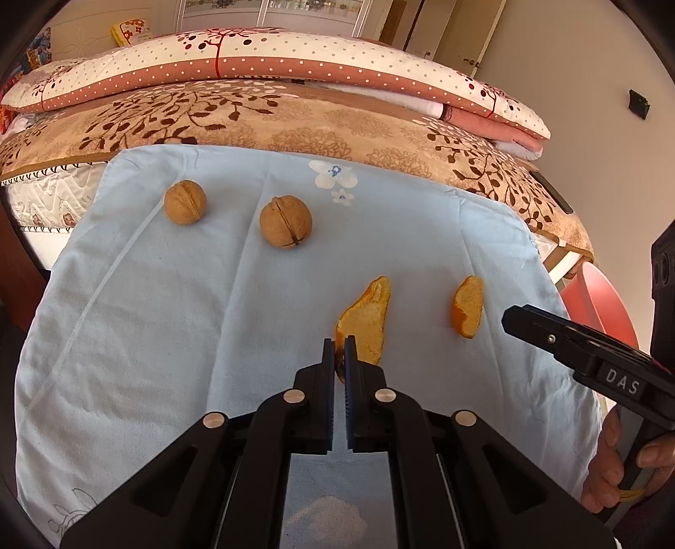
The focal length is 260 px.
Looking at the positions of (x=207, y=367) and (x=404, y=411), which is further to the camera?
(x=207, y=367)

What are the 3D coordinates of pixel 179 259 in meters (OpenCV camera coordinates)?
(-0.107, -0.013, 0.151)

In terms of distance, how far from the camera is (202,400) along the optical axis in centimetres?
10.7

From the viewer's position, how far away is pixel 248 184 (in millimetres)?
210

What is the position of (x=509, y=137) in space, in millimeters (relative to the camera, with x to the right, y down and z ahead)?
(453, -372, 502)

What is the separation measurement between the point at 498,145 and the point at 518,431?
27.04 inches

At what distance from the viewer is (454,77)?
1.285 ft

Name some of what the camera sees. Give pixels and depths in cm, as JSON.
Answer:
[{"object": "larger peel", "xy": [367, 320], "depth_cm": 14.8}, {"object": "light blue cloth", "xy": [168, 317], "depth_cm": 12.7}]

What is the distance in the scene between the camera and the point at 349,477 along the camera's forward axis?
4.01 inches

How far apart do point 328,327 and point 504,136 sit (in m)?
0.689

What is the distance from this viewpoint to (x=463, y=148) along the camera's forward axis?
0.400 metres

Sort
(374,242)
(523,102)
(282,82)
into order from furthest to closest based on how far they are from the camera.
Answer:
(523,102)
(282,82)
(374,242)

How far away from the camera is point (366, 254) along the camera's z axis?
198 mm

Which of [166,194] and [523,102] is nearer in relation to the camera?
[166,194]

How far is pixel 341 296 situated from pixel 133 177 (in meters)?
0.221

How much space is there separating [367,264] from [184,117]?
0.329m

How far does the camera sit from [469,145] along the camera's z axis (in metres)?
0.413

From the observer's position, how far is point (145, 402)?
0.311 feet
